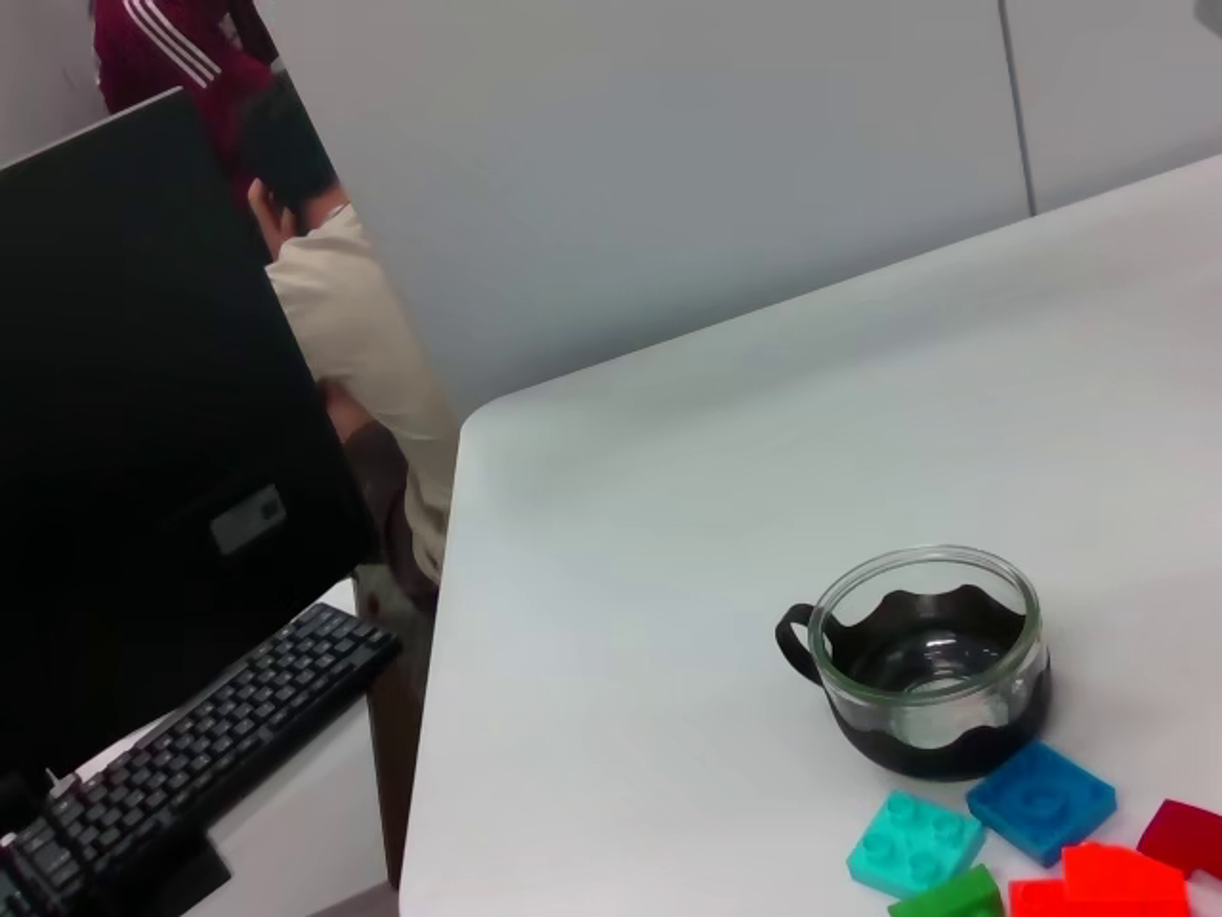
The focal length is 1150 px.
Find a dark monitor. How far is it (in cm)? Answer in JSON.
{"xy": [184, 507], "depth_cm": 73.4}
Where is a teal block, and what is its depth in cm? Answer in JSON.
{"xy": [919, 845], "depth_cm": 35.9}
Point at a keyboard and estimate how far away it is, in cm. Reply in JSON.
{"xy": [210, 753], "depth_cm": 82.3}
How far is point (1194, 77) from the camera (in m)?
0.669
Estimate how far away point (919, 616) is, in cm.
42.0
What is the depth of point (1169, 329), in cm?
55.1
